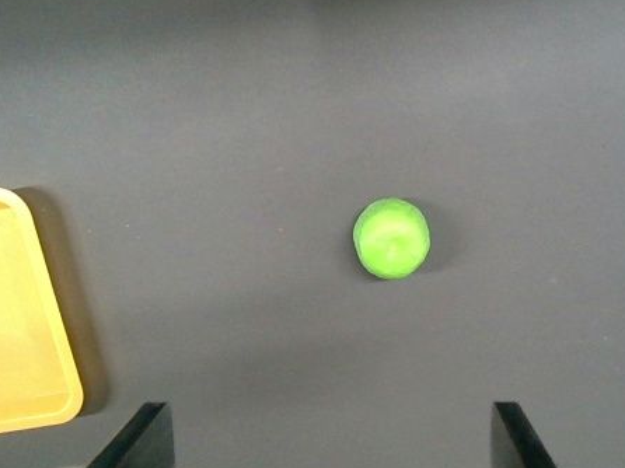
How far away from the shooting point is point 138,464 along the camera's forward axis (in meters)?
0.131

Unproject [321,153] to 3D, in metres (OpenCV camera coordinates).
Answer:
(0.010, -0.083, 0.562)

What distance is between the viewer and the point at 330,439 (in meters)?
0.620

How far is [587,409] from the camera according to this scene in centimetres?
57.8

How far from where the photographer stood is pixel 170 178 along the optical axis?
0.586 meters

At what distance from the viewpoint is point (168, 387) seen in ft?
2.073

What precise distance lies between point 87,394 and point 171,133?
31.8 centimetres

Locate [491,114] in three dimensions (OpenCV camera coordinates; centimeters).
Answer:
(18.1, -12.1, 53.4)

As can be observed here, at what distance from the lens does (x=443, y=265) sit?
1.864ft

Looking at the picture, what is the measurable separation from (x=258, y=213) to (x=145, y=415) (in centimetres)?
44.3

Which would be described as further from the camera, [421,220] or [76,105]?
[76,105]

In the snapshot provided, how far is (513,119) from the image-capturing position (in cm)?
53.2

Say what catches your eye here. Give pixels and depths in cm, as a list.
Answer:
- orange-yellow tray (44, 313): 62.8 cm
- apple (391, 240): 50.4 cm
- dark grey table (576, 90): 52.0 cm

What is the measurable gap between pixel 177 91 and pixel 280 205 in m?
0.157

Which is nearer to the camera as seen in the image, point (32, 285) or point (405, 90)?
point (405, 90)

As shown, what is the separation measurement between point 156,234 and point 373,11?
32.4 cm

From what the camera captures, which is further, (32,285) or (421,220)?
(32,285)

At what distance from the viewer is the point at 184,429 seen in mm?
640
